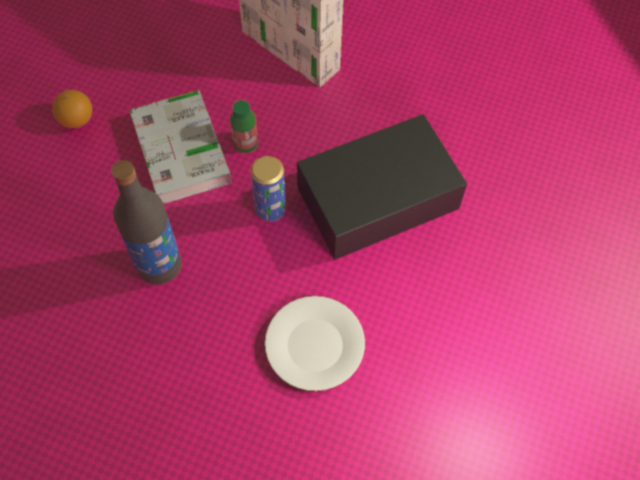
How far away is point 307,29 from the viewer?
1.450m

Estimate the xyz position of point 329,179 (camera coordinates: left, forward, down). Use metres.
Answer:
(-0.016, 1.368, -0.101)

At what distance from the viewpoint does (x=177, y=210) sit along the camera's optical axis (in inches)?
56.66

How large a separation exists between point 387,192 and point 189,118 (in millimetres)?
398

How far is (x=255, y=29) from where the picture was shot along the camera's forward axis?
5.188 ft

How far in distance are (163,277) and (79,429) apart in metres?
0.271

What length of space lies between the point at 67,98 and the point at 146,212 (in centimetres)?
40.0

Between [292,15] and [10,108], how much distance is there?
1.827ft

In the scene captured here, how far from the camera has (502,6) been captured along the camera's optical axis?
5.451 ft

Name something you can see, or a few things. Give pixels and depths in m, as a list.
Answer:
- can (268, 188): 1.326 m
- bottle (243, 127): 1.425 m

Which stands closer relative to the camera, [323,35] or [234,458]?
[234,458]

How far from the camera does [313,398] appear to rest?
50.68 inches

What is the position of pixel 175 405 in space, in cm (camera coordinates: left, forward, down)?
(22.5, 128.0, 25.8)

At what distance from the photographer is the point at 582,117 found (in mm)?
1538

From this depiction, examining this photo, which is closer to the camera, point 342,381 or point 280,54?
point 342,381

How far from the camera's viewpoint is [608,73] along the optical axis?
5.202 ft

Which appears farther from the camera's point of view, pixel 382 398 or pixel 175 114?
pixel 175 114

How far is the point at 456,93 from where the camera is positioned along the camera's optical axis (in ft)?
5.120
